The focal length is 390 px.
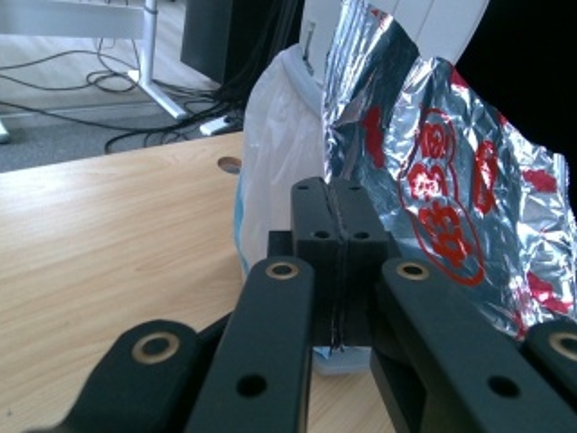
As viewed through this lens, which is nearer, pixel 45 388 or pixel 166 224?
pixel 45 388

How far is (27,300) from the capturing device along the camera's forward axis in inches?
14.19

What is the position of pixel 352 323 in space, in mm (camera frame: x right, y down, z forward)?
(15, 25, 91)

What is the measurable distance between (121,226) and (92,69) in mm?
1970

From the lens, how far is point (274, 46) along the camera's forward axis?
68.98 inches

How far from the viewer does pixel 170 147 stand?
615 mm

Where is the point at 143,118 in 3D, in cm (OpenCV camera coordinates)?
(-67.8, -46.0, 184.8)

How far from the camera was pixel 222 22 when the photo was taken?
185.6 cm

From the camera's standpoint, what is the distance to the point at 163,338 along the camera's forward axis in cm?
6.3

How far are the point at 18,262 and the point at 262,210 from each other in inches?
10.17

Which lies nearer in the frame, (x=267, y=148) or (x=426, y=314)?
(x=426, y=314)

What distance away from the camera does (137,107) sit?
1908mm

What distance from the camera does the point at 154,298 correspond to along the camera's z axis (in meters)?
0.400

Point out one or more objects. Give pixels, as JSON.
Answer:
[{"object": "foil bag", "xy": [448, 190]}]

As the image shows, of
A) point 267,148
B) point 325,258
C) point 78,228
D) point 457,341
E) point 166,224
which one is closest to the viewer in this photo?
point 457,341

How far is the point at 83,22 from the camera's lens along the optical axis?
5.648ft

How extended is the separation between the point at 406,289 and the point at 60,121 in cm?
188.6

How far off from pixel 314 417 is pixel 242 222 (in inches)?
7.43
